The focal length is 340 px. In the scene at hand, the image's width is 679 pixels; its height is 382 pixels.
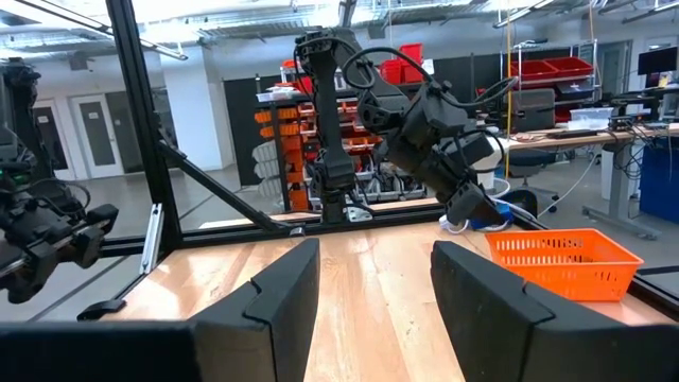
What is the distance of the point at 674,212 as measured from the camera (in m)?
2.58

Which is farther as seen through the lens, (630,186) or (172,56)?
(172,56)

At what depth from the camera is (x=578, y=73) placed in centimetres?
425.4

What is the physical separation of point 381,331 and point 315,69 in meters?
0.48

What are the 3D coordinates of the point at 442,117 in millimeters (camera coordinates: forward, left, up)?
(437, -132, 97)

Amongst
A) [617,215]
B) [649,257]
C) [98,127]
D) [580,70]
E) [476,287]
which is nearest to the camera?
[476,287]

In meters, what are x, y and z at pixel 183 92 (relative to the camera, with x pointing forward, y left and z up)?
(5.122, 2.381, 1.508)

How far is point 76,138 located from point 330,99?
5.71 meters

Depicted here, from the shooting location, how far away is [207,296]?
0.52m

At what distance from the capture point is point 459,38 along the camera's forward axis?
491.6cm

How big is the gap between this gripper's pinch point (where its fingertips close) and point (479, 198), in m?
0.39

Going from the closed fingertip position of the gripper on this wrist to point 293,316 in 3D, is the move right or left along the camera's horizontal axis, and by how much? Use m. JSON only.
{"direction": "left", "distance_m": 0.020}

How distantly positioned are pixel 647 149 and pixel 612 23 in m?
3.39

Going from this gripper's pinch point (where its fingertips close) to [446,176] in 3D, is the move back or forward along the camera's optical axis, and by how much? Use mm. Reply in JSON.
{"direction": "forward", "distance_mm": 385}

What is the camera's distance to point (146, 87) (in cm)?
66.2

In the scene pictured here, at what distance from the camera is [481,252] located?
1.864ft

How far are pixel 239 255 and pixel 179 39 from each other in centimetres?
518.8

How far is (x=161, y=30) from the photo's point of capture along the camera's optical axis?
457.8 cm

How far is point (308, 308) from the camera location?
0.276 ft

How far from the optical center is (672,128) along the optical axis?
217.1 cm

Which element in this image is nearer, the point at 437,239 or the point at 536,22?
the point at 437,239

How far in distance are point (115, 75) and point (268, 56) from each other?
2.17 metres

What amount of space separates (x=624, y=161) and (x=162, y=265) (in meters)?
3.14

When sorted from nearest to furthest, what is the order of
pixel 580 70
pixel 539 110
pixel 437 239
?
pixel 437 239 < pixel 539 110 < pixel 580 70

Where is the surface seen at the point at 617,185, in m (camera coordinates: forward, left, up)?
(2.629, -2.172, 0.057)

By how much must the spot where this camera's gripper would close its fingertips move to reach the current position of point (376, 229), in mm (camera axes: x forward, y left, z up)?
(614, -66, -61)

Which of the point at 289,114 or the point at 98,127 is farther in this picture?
the point at 98,127
